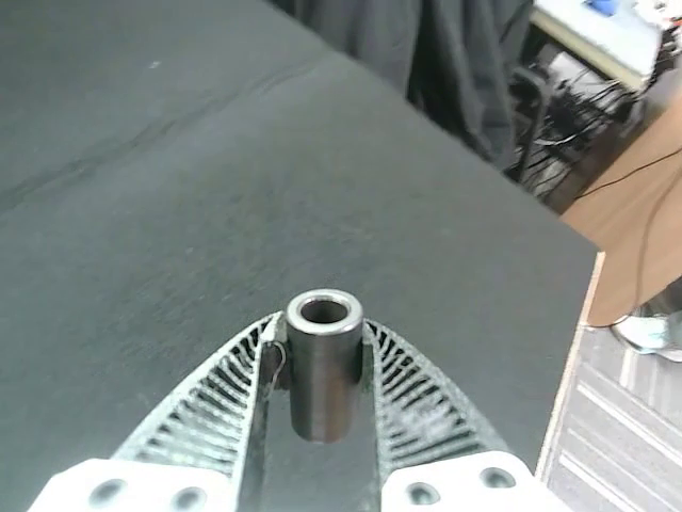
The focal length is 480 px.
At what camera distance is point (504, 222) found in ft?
1.301

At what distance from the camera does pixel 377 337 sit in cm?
12.4

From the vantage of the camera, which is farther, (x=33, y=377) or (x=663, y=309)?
(x=663, y=309)

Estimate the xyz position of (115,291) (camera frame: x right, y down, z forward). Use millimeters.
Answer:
(-111, 21, 243)

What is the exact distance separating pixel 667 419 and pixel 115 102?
55.88 inches

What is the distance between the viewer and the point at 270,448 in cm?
22.6

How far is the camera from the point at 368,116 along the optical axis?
42.0 centimetres

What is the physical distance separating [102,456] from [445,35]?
2.114 feet

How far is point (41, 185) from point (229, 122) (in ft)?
0.436

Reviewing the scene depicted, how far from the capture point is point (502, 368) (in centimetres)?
30.2

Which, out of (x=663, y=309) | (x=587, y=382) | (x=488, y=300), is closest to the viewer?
(x=488, y=300)

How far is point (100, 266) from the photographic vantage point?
24.8cm

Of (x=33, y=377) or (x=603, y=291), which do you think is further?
(x=603, y=291)

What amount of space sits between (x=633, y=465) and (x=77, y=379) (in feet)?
4.077

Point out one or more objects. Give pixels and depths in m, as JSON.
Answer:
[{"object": "dark metal sleeve", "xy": [323, 364], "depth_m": 0.120}]

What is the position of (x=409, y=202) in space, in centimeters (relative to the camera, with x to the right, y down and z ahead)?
(5.6, -3.6, 37.0)

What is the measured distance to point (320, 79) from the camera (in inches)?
16.86

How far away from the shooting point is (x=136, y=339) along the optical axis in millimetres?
232
